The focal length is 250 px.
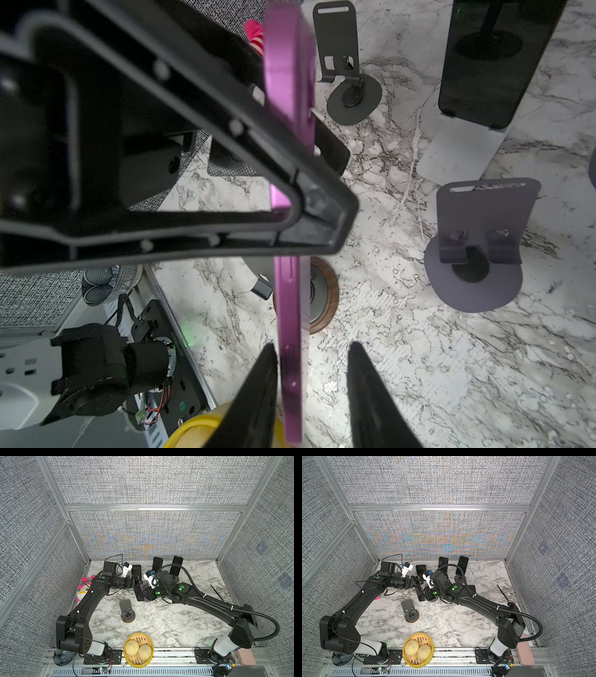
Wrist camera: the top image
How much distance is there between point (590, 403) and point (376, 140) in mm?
309

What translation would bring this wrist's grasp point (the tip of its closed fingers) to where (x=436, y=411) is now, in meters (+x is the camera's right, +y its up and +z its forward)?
(0.130, -0.120, 0.143)

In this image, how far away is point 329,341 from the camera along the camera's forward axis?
304 mm

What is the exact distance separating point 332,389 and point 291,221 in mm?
290

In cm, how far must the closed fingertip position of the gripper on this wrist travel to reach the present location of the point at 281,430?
26.8

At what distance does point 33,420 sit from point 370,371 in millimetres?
366

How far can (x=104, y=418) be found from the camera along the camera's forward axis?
0.447 meters

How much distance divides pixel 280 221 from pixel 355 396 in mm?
56

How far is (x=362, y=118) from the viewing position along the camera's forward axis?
0.361m

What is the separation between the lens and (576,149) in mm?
235

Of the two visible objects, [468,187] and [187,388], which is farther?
[187,388]

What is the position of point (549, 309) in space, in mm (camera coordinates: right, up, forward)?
(227, -72, 217)

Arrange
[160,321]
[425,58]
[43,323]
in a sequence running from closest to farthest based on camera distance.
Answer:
[425,58]
[160,321]
[43,323]

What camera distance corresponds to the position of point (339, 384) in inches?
11.30

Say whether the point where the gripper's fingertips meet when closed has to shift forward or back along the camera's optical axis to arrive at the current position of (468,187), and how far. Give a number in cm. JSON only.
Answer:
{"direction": "forward", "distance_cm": 7.1}

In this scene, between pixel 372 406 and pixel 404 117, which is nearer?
pixel 372 406

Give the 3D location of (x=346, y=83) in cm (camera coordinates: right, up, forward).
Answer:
(7.8, 20.9, 38.7)

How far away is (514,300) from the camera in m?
0.231

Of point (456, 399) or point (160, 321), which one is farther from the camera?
point (160, 321)

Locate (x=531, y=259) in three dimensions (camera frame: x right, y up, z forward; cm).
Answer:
(22.6, -3.1, 23.2)

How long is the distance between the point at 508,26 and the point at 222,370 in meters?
0.464

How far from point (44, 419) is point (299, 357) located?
36.0 centimetres

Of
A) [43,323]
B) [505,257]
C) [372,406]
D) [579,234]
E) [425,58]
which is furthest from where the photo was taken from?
[43,323]

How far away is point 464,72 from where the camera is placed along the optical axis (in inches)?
8.76

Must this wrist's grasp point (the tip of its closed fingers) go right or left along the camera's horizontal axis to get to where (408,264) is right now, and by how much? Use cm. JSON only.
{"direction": "right", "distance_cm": 12.4}

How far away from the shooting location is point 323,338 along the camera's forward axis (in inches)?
12.13

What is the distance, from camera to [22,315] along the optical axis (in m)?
0.555
